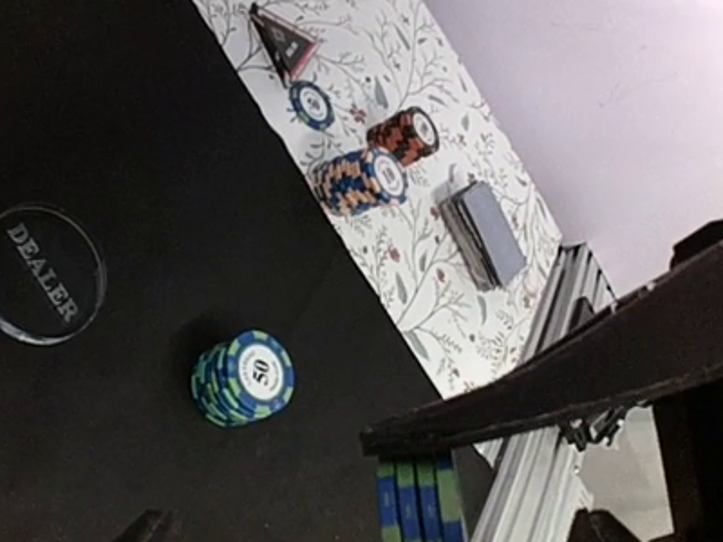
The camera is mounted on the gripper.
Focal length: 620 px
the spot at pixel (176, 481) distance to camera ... 0.258 m
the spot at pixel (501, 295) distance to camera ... 0.545 m
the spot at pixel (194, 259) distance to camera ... 0.307 m
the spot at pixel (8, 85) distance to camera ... 0.249 m
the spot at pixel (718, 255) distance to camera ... 0.092 m
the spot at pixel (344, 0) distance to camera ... 0.514 m
